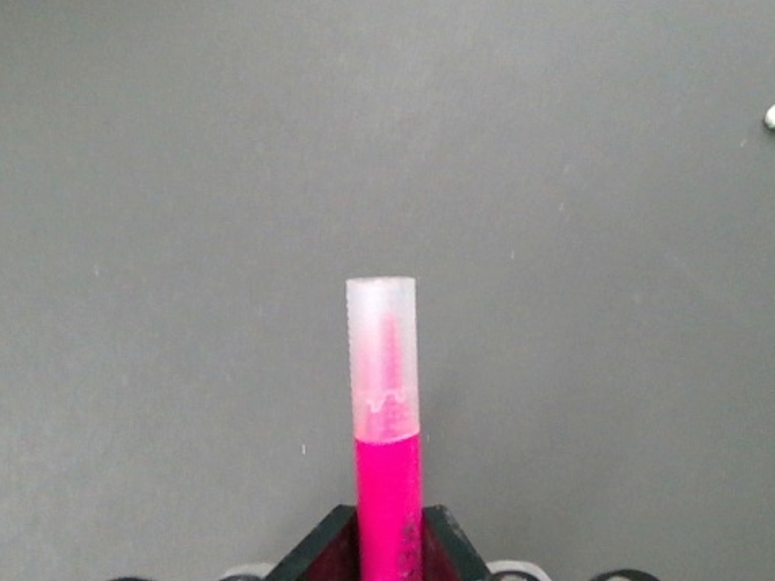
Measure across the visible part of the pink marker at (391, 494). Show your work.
True size ≈ 1.4 cm
Edge pixels: (357, 496), (419, 493)
Size in pixels = sqrt((419 - 357)^2 + (496 - 493)^2) = 62 px
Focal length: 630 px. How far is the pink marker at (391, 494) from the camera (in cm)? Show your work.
Depth = focal length * true size / size in pixels = 630 * 1.4 / 62 = 14.2 cm
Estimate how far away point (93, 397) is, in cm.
27.1
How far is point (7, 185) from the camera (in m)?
0.287
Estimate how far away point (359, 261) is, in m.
0.331
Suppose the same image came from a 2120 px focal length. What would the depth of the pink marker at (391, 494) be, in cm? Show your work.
Depth = focal length * true size / size in pixels = 2120 * 1.4 / 62 = 47.9 cm
